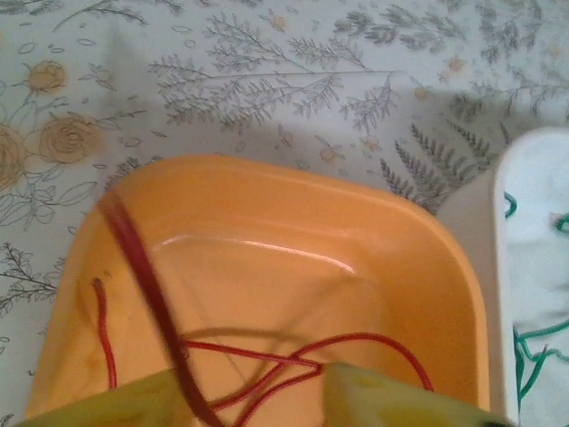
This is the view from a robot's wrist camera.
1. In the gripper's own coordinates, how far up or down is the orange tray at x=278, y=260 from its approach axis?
The TCP, moving up or down in the end effector's frame to center on the orange tray at x=278, y=260, needs to go 2.9 centimetres down.
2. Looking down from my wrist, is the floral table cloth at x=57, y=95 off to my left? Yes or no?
yes
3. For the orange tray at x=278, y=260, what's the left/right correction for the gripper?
1.2 centimetres to the right, roughly.
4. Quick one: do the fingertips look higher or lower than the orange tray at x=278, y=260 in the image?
In the image, the fingertips appear lower than the orange tray at x=278, y=260.
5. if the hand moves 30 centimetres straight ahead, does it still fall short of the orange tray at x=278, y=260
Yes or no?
no
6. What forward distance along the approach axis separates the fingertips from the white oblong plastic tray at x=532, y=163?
Around 13.7 centimetres to go.
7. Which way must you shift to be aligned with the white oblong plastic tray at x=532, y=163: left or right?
It's right for the white oblong plastic tray at x=532, y=163.
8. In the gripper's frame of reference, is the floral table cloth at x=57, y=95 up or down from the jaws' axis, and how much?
The up/down move of the end effector in its own frame that lines it up with the floral table cloth at x=57, y=95 is 5.1 centimetres up.
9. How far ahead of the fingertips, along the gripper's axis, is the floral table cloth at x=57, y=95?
Something like 15.5 centimetres.
